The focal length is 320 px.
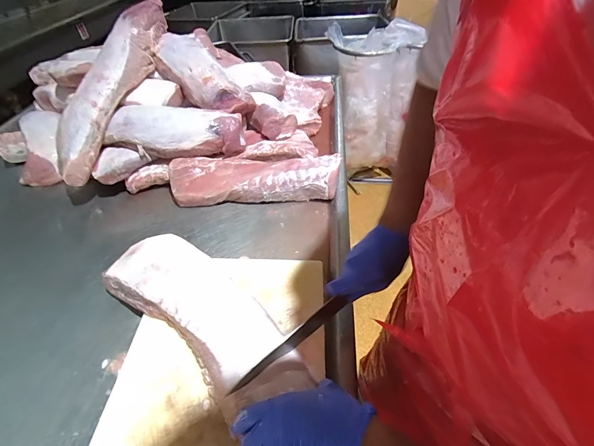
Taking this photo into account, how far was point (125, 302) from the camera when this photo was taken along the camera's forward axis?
0.563m

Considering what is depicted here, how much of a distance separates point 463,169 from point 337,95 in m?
1.030

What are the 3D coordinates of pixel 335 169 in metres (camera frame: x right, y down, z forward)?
(0.088, -0.123, 0.726)

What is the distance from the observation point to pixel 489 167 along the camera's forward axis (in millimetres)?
183

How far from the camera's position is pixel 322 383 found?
1.303 feet

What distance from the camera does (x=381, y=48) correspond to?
5.258 ft

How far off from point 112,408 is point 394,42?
182.5 cm

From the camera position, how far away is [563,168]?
14.1 centimetres

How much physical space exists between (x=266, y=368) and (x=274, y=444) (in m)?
0.089

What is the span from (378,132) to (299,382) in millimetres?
1672

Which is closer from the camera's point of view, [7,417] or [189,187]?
[7,417]

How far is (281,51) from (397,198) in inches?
93.80

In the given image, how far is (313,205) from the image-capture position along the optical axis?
752 mm

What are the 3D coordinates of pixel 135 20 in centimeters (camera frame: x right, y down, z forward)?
(-40.5, -50.9, 79.4)

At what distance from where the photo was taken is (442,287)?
0.237 meters

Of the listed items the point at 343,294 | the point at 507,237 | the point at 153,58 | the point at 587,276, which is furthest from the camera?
the point at 153,58

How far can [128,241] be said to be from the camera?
70.4 centimetres

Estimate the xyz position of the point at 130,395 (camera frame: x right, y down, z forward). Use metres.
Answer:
(-0.240, 0.248, 0.455)

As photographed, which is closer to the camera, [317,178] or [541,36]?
[541,36]

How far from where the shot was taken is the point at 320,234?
680 millimetres

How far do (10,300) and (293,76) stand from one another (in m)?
0.947

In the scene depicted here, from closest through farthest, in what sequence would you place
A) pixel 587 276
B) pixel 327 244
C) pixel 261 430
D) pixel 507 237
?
pixel 587 276 → pixel 507 237 → pixel 261 430 → pixel 327 244

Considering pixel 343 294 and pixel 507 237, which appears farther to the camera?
pixel 343 294
